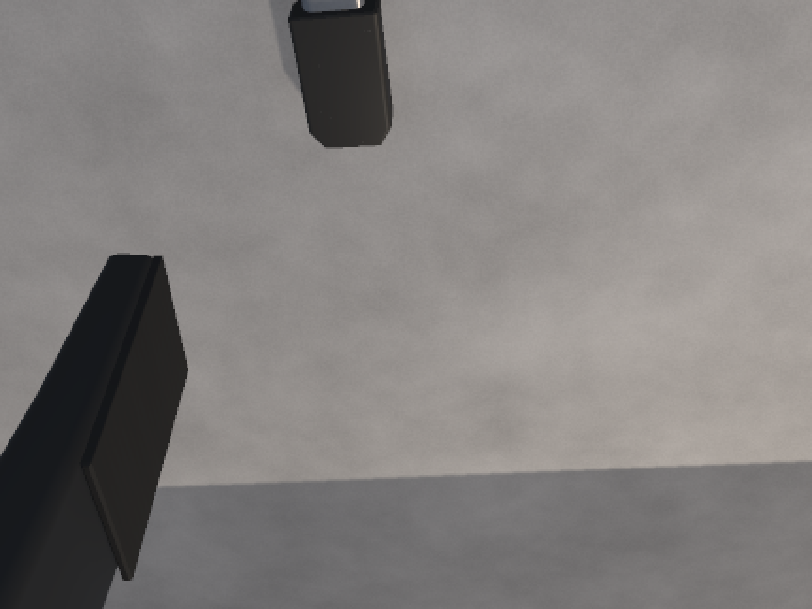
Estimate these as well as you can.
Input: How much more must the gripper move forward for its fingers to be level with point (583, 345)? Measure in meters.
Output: Approx. 0.119 m.
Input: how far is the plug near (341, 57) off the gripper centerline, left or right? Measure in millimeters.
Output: Roughly 36 mm to the left for the plug near (341, 57).
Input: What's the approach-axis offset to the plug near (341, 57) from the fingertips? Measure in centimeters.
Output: 11.0 cm in the pointing direction.
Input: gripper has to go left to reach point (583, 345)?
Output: no
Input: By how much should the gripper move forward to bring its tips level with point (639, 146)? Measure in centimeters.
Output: Something like 11.9 cm.
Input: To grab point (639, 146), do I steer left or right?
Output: I'd say right.
